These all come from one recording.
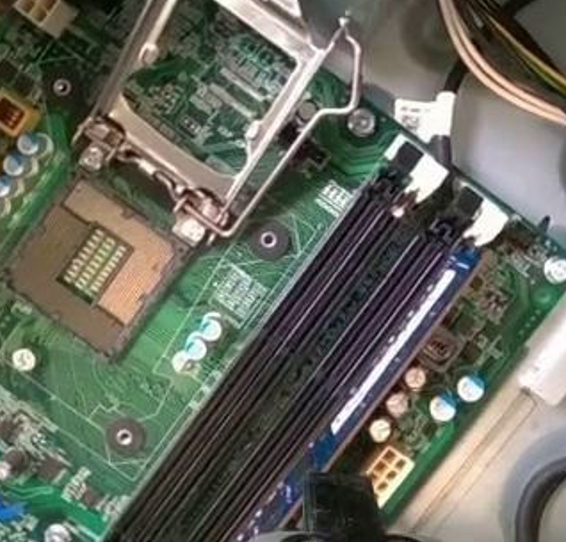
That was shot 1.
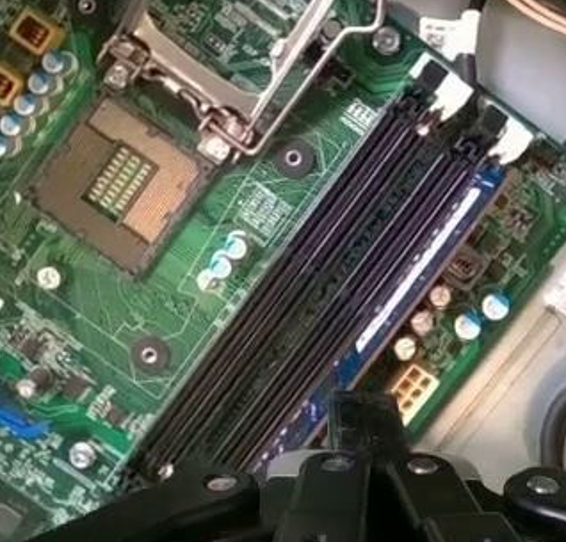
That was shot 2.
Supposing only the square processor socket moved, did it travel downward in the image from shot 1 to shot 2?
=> no
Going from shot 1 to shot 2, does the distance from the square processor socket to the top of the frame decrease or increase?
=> decrease
